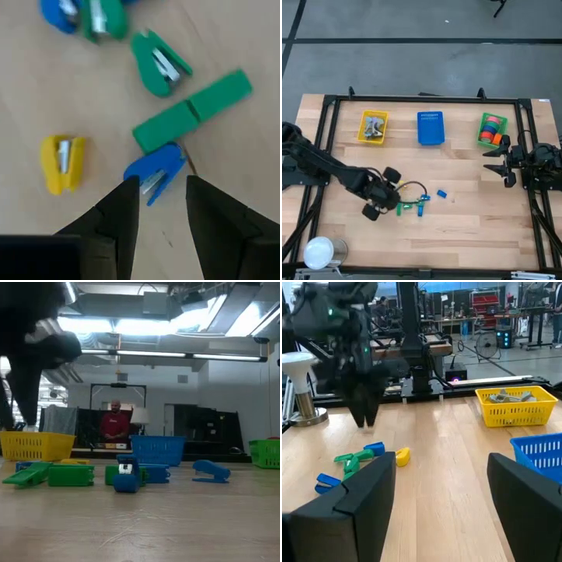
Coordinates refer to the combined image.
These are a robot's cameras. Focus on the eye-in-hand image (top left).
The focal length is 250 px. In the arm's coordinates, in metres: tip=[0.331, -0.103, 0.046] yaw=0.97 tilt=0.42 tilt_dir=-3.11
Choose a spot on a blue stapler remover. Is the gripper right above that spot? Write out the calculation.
Blue stapler remover: at (156, 171)
Spot straight below the gripper: (174, 173)
Offset right in the picture ≈ -0.011 m
Offset up in the picture ≈ 0.001 m
Picture right, in the arm's axes = (cos(yaw), sin(yaw)) = (cos(0.97), sin(0.97)) = (0.565, 0.825)
Picture up, in the arm's axes = (-sin(yaw), cos(yaw)) = (-0.825, 0.565)
Move = offset right * picture right + offset up * picture up = -0.011 * (0.565, 0.825) + 0.001 * (-0.825, 0.565) = (-0.007, -0.009) m
Goal = tip + move = (0.331, -0.103) + (-0.007, -0.009) = (0.324, -0.112) m
Length of the move = sqrt((-0.007)^2 + (-0.009)^2) = 0.011 m
Lined up (within 0.02 m)? 0.011 < 0.02, so yes
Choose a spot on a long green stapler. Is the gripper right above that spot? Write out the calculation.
Long green stapler: at (191, 111)
Spot straight below the gripper: (174, 173)
Offset right in the picture ≈ 0.010 m
Offset up in the picture ≈ 0.037 m
Picture right, in the arm's axes = (cos(yaw), sin(yaw)) = (cos(0.97), sin(0.97)) = (0.565, 0.825)
Picture up, in the arm's axes = (-sin(yaw), cos(yaw)) = (-0.825, 0.565)
Move = offset right * picture right + offset up * picture up = 0.010 * (0.565, 0.825) + 0.037 * (-0.825, 0.565) = (-0.025, 0.029) m
Goal = tip + move = (0.331, -0.103) + (-0.025, 0.029) = (0.306, -0.074) m
Length of the move = sqrt((-0.025)^2 + 0.029^2) = 0.038 m
Lined up (within 0.02 m)? 0.038 >= 0.02, so no
